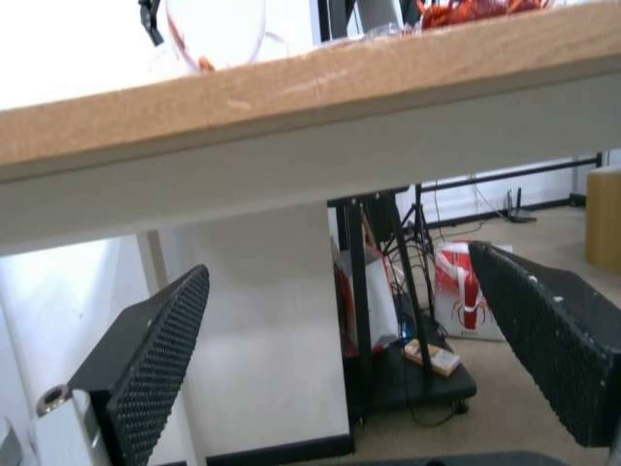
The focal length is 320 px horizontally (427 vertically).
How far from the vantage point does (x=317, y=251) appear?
0.855 m

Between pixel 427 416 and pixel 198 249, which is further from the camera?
pixel 427 416

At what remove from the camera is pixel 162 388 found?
0.281 feet

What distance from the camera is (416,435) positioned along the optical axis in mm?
973

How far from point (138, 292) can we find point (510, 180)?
123.02 inches

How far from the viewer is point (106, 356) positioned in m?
0.076

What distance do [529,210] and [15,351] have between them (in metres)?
3.613

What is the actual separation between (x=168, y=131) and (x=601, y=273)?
7.430 ft

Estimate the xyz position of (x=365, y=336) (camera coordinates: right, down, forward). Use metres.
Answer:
(0.170, 0.239, 1.033)

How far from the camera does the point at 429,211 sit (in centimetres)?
297.6

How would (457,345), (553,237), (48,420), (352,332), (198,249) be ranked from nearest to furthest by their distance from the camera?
(48,420) < (198,249) < (352,332) < (457,345) < (553,237)

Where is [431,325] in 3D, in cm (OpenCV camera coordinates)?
(50.2, 27.8, 135.4)

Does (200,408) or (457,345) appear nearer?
(200,408)

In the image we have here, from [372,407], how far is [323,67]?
0.982 meters

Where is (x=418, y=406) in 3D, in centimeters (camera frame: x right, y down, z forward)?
(35.4, 42.9, 107.3)

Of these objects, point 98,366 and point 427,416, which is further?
point 427,416

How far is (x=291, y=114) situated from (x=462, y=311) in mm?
1364

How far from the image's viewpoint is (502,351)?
4.127 feet

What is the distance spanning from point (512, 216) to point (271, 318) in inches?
109.37

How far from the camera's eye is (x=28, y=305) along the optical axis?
33.82 inches

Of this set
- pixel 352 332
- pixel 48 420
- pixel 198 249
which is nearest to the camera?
pixel 48 420

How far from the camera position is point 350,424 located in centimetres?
97.6

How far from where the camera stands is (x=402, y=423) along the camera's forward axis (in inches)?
40.26
